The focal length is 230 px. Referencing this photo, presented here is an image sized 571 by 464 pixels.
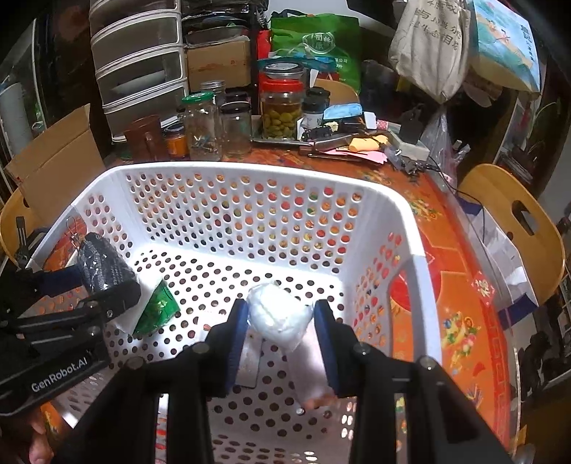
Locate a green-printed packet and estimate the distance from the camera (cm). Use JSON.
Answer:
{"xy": [157, 307], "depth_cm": 19.4}

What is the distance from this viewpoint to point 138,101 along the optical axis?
1.259 ft

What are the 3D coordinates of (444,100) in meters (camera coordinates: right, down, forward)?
(0.499, -0.424, 0.481)

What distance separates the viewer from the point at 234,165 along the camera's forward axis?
18.7 centimetres

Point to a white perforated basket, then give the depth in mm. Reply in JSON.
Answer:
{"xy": [246, 171], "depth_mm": 185}

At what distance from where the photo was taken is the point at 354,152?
0.452m

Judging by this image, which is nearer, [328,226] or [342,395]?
[342,395]

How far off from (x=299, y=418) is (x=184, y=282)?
0.632 ft

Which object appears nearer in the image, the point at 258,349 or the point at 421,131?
the point at 258,349

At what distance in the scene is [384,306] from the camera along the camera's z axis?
14.5cm

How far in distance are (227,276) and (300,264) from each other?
8.4 cm

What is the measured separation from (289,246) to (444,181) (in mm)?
487

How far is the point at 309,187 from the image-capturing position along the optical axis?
0.184 metres

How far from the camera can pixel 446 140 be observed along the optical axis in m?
0.584

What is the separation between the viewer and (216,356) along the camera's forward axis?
71mm

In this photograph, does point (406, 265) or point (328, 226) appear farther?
point (328, 226)

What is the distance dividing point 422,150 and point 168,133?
2.074ft

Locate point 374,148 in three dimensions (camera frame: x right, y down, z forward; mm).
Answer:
(204, -193, 458)

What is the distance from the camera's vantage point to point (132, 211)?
9.26 inches

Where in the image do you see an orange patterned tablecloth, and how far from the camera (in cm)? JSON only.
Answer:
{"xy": [462, 317], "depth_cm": 21.7}
